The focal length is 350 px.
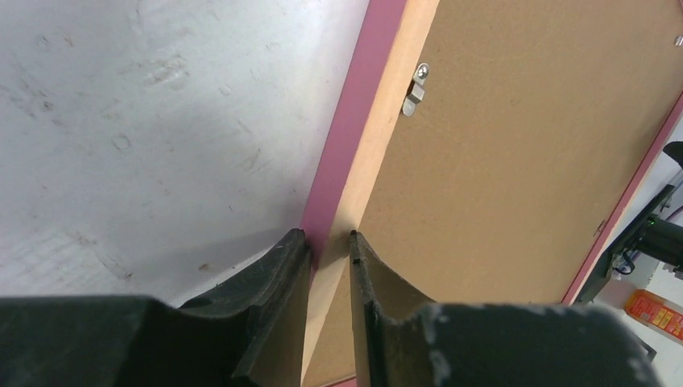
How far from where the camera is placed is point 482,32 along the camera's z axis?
159 millimetres

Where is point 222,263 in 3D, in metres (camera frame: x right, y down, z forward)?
(-0.047, 0.026, 0.140)

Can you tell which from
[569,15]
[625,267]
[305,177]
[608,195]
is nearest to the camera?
[305,177]

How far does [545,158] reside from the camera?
10.06 inches

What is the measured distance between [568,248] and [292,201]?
1.253ft

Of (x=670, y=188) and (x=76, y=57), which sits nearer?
(x=76, y=57)

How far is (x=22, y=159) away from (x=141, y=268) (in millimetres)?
48

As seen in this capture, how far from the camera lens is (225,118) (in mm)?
116

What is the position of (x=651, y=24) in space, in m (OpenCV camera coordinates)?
(0.240, -0.133, 0.265)

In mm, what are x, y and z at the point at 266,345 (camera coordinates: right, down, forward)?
(-13, 27, 63)

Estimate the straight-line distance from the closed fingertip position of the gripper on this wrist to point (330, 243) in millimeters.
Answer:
4

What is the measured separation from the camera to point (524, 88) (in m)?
0.20

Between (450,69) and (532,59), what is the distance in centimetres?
6.9

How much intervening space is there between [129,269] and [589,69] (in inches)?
11.51

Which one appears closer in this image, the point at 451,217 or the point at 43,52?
the point at 43,52

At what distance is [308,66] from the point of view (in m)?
0.12

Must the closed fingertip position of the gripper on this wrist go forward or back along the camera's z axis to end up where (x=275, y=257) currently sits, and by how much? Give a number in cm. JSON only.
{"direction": "back", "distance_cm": 4.2}

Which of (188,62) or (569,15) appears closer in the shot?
(188,62)

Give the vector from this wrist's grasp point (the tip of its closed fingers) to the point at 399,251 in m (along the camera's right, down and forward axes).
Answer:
(0.039, 0.014, 0.048)

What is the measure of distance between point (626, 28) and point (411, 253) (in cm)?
22.4

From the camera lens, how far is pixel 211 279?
140mm

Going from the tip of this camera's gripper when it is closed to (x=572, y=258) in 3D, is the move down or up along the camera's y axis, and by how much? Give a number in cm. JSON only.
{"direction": "down", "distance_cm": 5.8}

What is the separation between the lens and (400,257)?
20.0cm

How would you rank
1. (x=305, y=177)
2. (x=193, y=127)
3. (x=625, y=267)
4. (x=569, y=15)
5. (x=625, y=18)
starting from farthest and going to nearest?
(x=625, y=267), (x=625, y=18), (x=569, y=15), (x=305, y=177), (x=193, y=127)

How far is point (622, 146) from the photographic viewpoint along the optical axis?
0.35 metres

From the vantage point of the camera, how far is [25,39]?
0.08 metres

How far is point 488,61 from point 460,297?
179mm
